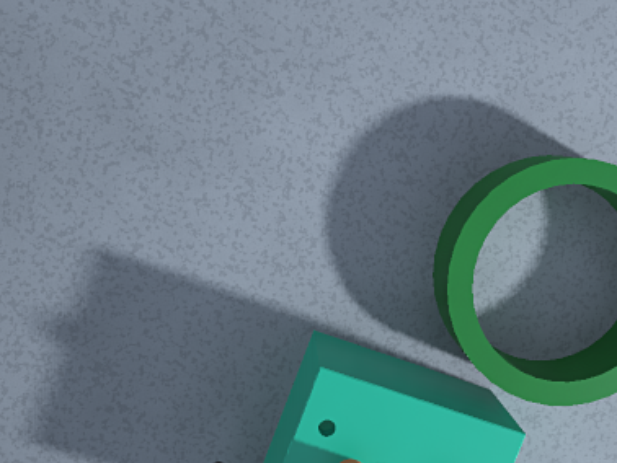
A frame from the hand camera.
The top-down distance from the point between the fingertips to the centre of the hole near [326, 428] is 20 mm.
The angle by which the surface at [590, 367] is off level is 90°.
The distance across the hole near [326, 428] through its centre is 6 mm.
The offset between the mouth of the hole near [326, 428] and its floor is 5 mm.
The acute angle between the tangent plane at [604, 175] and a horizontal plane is 0°.
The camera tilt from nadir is 9°.
